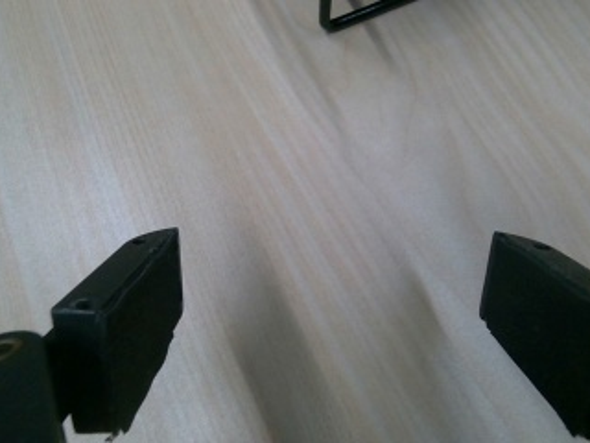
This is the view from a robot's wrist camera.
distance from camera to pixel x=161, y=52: 15 centimetres.
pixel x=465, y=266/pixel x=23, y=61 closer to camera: Pixel x=465, y=266.
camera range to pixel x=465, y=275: 13 centimetres.
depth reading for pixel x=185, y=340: 12 centimetres.
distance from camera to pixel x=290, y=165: 14 centimetres.
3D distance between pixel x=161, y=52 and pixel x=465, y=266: 13 centimetres.
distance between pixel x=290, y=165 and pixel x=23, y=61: 11 centimetres.
